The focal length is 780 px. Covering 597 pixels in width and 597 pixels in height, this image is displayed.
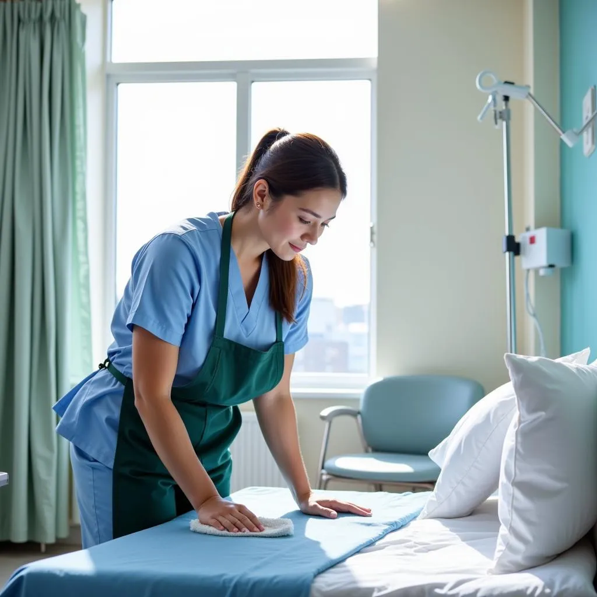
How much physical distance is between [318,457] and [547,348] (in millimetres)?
1184

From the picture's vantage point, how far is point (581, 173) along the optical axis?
299cm

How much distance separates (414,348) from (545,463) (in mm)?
2357

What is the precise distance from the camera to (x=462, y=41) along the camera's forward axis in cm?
374

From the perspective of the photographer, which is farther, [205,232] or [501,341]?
[501,341]

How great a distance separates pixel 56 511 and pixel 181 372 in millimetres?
2255

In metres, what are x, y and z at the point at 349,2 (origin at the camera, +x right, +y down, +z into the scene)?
(0.26, -1.52, 4.00)

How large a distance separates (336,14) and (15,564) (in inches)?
119

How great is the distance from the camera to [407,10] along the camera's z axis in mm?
3762

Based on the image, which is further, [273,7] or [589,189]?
[273,7]

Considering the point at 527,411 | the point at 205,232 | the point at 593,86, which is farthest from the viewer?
the point at 593,86

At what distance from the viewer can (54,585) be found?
123cm

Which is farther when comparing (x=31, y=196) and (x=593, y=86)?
(x=31, y=196)

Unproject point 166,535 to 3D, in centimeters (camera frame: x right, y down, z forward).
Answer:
(-25, 44, 145)

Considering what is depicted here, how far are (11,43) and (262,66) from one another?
121cm

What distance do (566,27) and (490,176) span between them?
2.44 ft

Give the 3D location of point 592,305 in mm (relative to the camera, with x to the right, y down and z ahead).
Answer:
(1070, 27, 2838)

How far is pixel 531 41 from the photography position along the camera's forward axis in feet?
11.4

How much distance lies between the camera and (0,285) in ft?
11.7

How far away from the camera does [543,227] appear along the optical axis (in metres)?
3.38

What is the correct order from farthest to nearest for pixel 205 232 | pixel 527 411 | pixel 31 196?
pixel 31 196 → pixel 205 232 → pixel 527 411

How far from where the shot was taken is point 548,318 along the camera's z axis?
339 cm

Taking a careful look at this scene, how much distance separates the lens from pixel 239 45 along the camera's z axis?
4.06 meters
